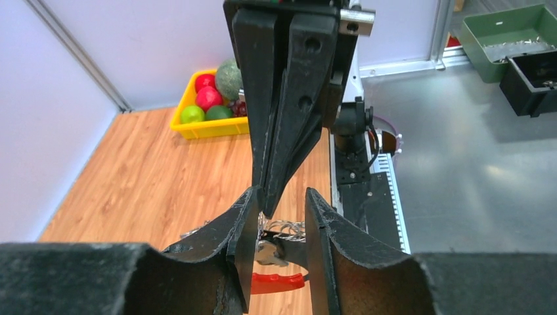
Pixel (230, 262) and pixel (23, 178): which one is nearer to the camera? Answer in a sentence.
Between pixel (230, 262) and pixel (23, 178), the one more in the foreground is pixel (230, 262).

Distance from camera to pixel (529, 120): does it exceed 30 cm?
yep

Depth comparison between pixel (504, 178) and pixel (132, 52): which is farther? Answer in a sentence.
Seen from the camera, of pixel (504, 178) and pixel (132, 52) the further one is pixel (132, 52).

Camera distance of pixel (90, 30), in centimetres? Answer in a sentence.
The camera sees pixel (90, 30) at a depth of 80.2 cm.

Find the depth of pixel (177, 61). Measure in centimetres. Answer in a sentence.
The depth of pixel (177, 61) is 86.7 cm.

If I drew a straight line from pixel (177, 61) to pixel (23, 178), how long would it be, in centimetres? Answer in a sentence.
The estimated distance from pixel (23, 178) to pixel (177, 61) is 49.9 cm.

